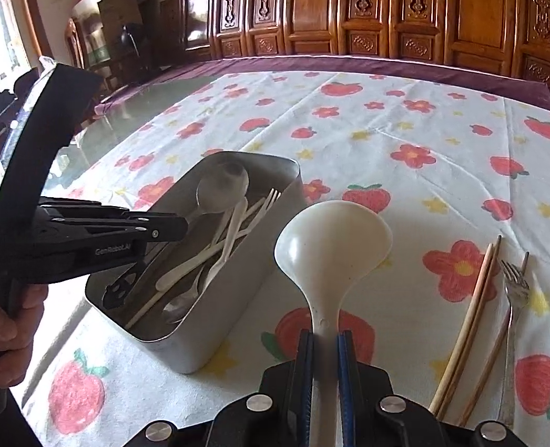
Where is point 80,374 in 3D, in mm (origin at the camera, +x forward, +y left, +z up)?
(239, 188, -130)

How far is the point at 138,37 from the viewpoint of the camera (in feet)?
5.112

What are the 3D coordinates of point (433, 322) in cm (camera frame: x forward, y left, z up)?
(21.0, -11.5, -7.2)

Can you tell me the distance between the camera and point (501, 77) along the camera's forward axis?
85.5cm

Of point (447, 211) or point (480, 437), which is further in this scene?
point (447, 211)

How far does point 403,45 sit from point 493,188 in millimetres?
1046

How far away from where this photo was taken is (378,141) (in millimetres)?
409

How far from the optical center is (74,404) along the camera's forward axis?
216mm

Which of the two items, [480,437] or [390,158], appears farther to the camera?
[390,158]

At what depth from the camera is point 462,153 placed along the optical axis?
0.360 metres

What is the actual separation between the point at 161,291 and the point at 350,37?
1.292 meters

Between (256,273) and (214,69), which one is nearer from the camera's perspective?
(256,273)

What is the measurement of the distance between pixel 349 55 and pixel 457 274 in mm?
1218

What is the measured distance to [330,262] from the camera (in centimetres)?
12.7

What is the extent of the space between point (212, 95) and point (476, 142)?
0.562m

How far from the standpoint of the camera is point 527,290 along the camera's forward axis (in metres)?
0.204

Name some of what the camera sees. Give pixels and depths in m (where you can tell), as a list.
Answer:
- tray [222,327]: 0.231 m
- metal fork [513,316]: 0.183 m
- white ladle [332,242]: 0.131 m
- strawberry-print tablecloth [433,159]: 0.359 m
- spoon [222,187]

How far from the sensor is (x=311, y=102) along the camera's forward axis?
0.546m
